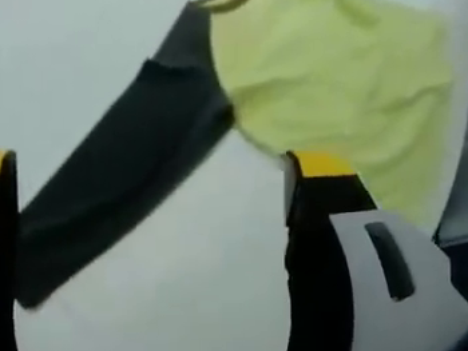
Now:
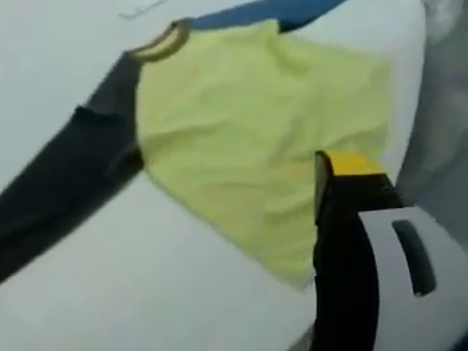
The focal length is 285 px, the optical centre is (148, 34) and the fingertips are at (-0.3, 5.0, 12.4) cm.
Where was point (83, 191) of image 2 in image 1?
[166, 155]
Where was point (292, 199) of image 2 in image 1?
[387, 150]
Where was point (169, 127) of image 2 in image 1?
[254, 79]
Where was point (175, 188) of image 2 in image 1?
[272, 143]
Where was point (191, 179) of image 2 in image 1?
[287, 133]
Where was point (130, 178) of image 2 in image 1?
[223, 133]
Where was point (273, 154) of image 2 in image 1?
[361, 105]
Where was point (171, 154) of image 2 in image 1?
[260, 107]
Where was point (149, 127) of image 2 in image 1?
[232, 79]
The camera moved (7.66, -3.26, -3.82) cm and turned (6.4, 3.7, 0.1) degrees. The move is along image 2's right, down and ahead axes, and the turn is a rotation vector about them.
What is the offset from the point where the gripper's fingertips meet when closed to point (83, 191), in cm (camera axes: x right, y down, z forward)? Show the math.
In image 1: (166, 155)
Lens distortion: too large to triangulate
Estimated depth ≈ 28.9 cm
Right of the camera ≈ -7.5 cm
Down from the camera ≈ 18.3 cm
From the fingertips = (right, down, depth) − fingertips = (-7.5, 18.3, 28.9) − (-0.3, 5.0, 12.4) = (-7.2, 13.3, 16.5) cm
Would closing now pinch that exact spot? no
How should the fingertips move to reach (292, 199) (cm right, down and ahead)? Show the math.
In image 1: (387, 150)
Lens distortion: too large to triangulate
Estimated depth ≈ 23.1 cm
Right of the camera ≈ 15.0 cm
Down from the camera ≈ 17.2 cm
From the fingertips = (right, down, depth) − fingertips = (15.0, 17.2, 23.1) − (-0.3, 5.0, 12.4) = (15.3, 12.2, 10.7) cm
Would closing now pinch that exact spot? no
